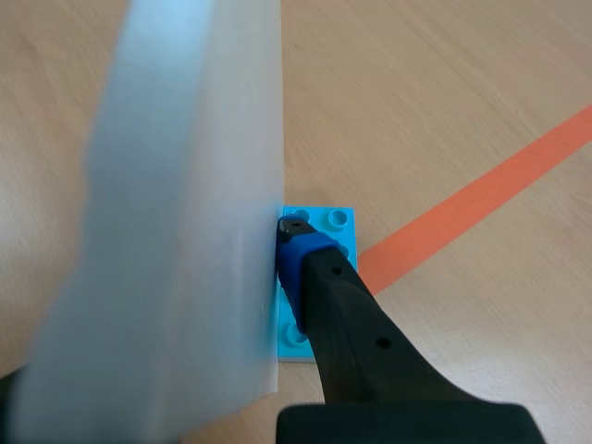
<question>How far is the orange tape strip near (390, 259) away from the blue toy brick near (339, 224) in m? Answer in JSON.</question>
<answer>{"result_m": 0.042}</answer>
